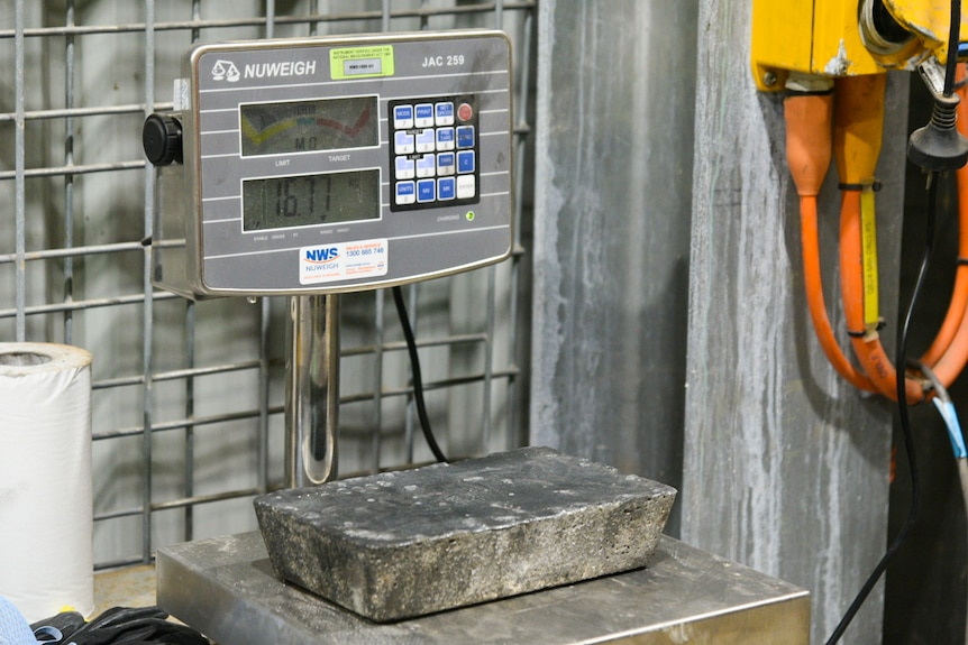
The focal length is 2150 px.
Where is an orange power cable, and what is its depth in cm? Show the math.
Location: (851, 251)
Opposite edges: (851, 76), (878, 390)
Size in the image = sqrt((878 - 851)^2 + (390 - 76)^2) = 315 px
Actual size ≈ 27.9 cm
Depth = focal length * actual size / size in the image = 2150 * 27.9 / 315 = 190.4 cm
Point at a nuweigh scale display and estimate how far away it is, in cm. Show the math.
Location: (332, 163)
Opposite edges: (157, 196), (508, 129)
Size in the image = sqrt((508 - 157)^2 + (196 - 129)^2) = 357 px
Actual size ≈ 26.8 cm
Depth = focal length * actual size / size in the image = 2150 * 26.8 / 357 = 161.4 cm
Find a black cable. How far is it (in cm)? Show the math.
Location: (417, 375)
Opposite edges: (396, 287), (437, 460)
Size in the image = sqrt((437 - 396)^2 + (460 - 287)^2) = 178 px
Actual size ≈ 16.4 cm
Depth = focal length * actual size / size in the image = 2150 * 16.4 / 178 = 198.1 cm
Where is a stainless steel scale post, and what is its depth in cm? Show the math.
Location: (312, 389)
Opposite edges: (308, 484), (314, 295)
Size in the image = sqrt((314 - 308)^2 + (484 - 295)^2) = 189 px
Actual size ≈ 14.7 cm
Depth = focal length * actual size / size in the image = 2150 * 14.7 / 189 = 167.2 cm
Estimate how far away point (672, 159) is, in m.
2.01
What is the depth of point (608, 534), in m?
1.49
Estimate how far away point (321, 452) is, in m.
1.68
